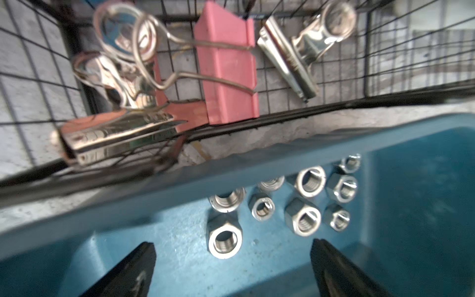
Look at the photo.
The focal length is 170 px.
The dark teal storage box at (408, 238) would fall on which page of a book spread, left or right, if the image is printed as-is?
right

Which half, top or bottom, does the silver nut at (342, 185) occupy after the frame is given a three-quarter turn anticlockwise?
bottom

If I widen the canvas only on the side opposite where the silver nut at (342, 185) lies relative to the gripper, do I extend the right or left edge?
left

